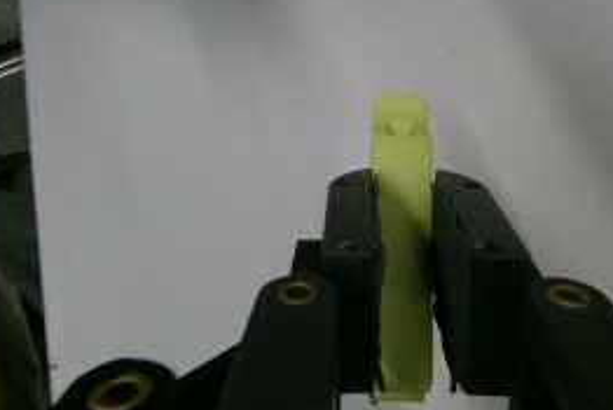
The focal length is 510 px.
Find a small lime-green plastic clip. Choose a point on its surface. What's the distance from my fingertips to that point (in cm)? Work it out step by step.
Where the fingertips would meet: pixel (392, 212), depth: about 11.2 cm
Small lime-green plastic clip: pixel (403, 144), depth: about 9.4 cm
Forward = object depth - fingertip depth = 9.4 - 11.2 = -1.8 cm
Right of the fingertips: about 0.1 cm
Down from the fingertips: about -1.4 cm
Distance = sqrt(forward^2 + right^2 + down^2) = sqrt((-1.8)^2 + 0.1^2 + (-1.4)^2) = 2.3 cm
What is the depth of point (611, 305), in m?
0.067
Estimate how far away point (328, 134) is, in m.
0.187
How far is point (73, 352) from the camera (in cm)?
17.0
